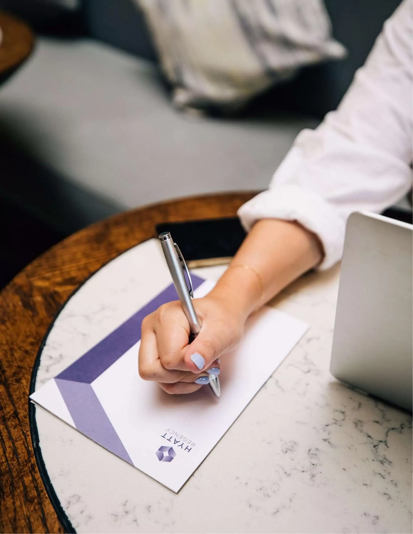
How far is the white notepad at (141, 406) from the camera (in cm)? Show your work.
Endpoints: (273, 309), (144, 473)
Actual size: about 17.6 cm
Size in pixels = sqrt((273 - 144)^2 + (473 - 309)^2) = 209 px
Focal length: about 490 px
Distance from the camera = focal length * actual size / size in pixels = 490 * 17.6 / 209 = 41.3 cm
